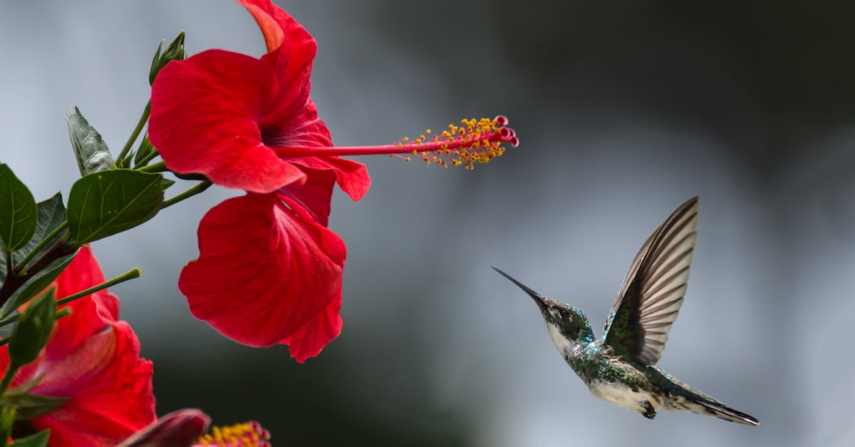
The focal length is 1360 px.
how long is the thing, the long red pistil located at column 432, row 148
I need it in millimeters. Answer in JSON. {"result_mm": 74}
